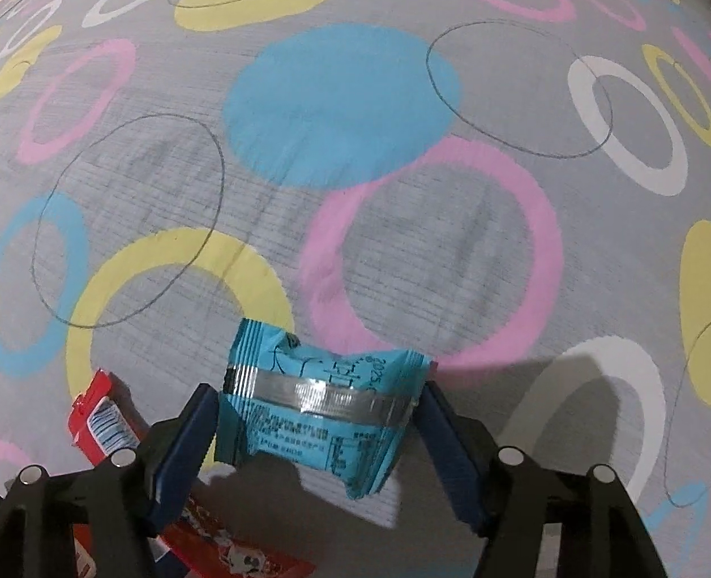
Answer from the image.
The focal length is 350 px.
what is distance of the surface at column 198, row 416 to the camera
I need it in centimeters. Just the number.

8.5

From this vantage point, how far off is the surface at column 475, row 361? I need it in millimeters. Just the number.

119

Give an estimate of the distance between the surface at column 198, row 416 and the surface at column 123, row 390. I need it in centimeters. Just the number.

5.9

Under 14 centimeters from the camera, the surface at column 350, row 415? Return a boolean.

true

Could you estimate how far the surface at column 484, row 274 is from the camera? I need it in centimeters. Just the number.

12.4

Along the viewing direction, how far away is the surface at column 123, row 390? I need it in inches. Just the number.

4.5

